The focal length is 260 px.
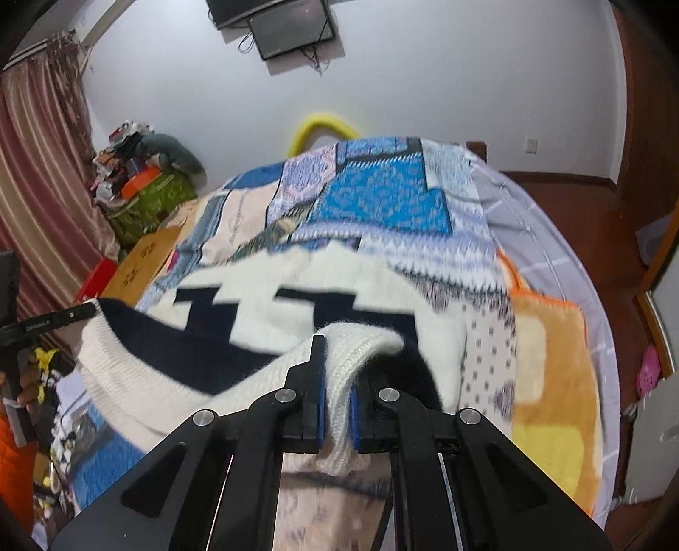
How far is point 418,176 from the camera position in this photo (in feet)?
1.62

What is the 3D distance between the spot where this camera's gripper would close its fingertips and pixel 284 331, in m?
0.14

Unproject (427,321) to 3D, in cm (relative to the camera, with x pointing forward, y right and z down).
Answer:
(25.2, 9.8, 4.1)

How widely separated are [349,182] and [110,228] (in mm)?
1837

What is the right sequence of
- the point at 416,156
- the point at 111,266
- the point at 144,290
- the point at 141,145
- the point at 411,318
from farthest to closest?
1. the point at 141,145
2. the point at 111,266
3. the point at 144,290
4. the point at 416,156
5. the point at 411,318

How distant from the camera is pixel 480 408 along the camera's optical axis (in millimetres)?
219

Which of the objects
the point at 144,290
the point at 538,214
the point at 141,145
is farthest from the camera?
the point at 141,145

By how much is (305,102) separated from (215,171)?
2.551ft

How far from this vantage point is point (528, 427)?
0.19 metres

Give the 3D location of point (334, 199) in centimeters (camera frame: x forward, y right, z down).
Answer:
(50.9, 0.6, -16.4)

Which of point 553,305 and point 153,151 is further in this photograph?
point 153,151

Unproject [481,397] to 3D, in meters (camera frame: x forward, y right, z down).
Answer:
(0.226, 0.160, 0.124)

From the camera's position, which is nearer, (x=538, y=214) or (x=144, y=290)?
(x=538, y=214)

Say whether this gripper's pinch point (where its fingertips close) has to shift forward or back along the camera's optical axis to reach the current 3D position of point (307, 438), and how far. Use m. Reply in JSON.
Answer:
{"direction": "back", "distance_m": 0.066}

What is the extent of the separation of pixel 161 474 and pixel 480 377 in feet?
0.96

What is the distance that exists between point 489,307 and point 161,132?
2.03 m

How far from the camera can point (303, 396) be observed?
0.08 metres

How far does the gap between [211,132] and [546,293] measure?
178.4cm

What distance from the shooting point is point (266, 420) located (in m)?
0.07

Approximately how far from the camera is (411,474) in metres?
0.05

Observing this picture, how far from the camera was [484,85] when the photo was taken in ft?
3.02

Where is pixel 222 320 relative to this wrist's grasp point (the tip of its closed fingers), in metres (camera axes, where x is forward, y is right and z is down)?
(0.161, -0.131, 0.010)

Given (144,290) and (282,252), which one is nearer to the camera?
(282,252)

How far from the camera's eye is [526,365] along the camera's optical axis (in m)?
0.23

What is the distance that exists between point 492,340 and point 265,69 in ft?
5.04

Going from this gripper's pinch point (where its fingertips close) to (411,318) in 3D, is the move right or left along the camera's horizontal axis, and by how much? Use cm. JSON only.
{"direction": "right", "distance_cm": 8.1}

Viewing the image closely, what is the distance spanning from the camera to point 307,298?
0.29 metres
